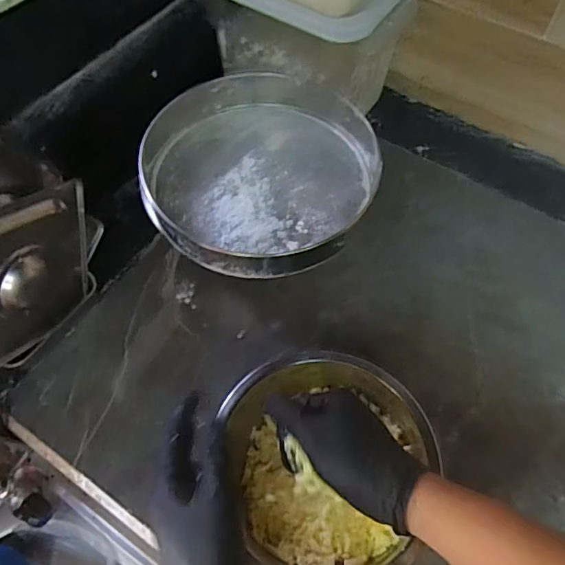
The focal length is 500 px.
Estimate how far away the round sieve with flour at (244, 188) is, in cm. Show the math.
Opposite edges: (137, 167), (382, 167)
Actual size ≈ 26.9 cm
Size in pixels = 382 − 137 = 245 px
Depth = focal length × actual size ÷ size in pixels = 500 × 26.9 ÷ 245 = 54.9 cm
